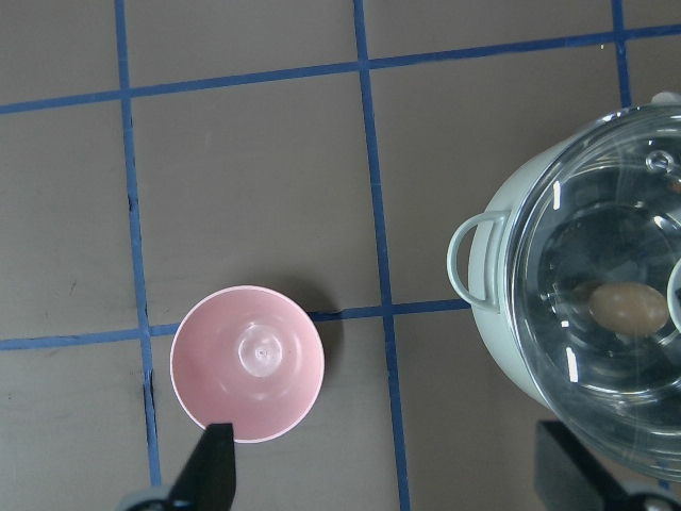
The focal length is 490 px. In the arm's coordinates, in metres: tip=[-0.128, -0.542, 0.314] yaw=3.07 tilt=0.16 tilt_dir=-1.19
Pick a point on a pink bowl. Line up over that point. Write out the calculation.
Pink bowl: pixel (247, 356)
Spot straight below the gripper: (379, 328)
Offset right in the image ~ -0.127 m
Offset up in the image ~ -0.025 m
Image right, in the arm's axes = (cos(yaw), sin(yaw)) = (cos(3.07), sin(3.07)) = (-0.997, 0.072)
Image up, in the arm's axes = (-sin(yaw), cos(yaw)) = (-0.072, -0.997)
Move = offset right * image right + offset up * image up = -0.127 * (-0.997, 0.072) + (-0.025) * (-0.072, -0.997) = (0.128, 0.016) m
Target = tip + move = (-0.128, -0.542) + (0.128, 0.016) = (0.000, -0.526) m
Distance to move = sqrt(0.128**2 + 0.016**2) = 0.129 m
Lined up before moving (within 0.02 m)? 0.129 >= 0.02, so no
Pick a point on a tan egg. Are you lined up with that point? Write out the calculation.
Tan egg: pixel (625, 308)
Spot straight below the gripper: (379, 328)
Offset right in the image ~ 0.191 m
Offset up in the image ~ 0.023 m
Image right, in the arm's axes = (cos(yaw), sin(yaw)) = (cos(3.07), sin(3.07)) = (-0.997, 0.072)
Image up, in the arm's axes = (-sin(yaw), cos(yaw)) = (-0.072, -0.997)
Move = offset right * image right + offset up * image up = 0.191 * (-0.997, 0.072) + 0.023 * (-0.072, -0.997) = (-0.192, -0.009) m
Target = tip + move = (-0.128, -0.542) + (-0.192, -0.009) = (-0.320, -0.551) m
Distance to move = sqrt((-0.192)**2 + (-0.009)**2) = 0.192 m
Lined up (within 0.02 m)? 0.192 >= 0.02, so no
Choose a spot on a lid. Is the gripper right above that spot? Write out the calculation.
Lid: pixel (594, 245)
Spot straight below the gripper: (379, 328)
Offset right in the image ~ 0.185 m
Offset up in the image ~ 0.073 m
Image right, in the arm's axes = (cos(yaw), sin(yaw)) = (cos(3.07), sin(3.07)) = (-0.997, 0.072)
Image up, in the arm's axes = (-sin(yaw), cos(yaw)) = (-0.072, -0.997)
Move = offset right * image right + offset up * image up = 0.185 * (-0.997, 0.072) + 0.073 * (-0.072, -0.997) = (-0.190, -0.059) m
Target = tip + move = (-0.128, -0.542) + (-0.190, -0.059) = (-0.318, -0.601) m
Distance to move = sqrt((-0.190)**2 + (-0.059)**2) = 0.199 m
Lined up (within 0.02 m)? 0.199 >= 0.02, so no
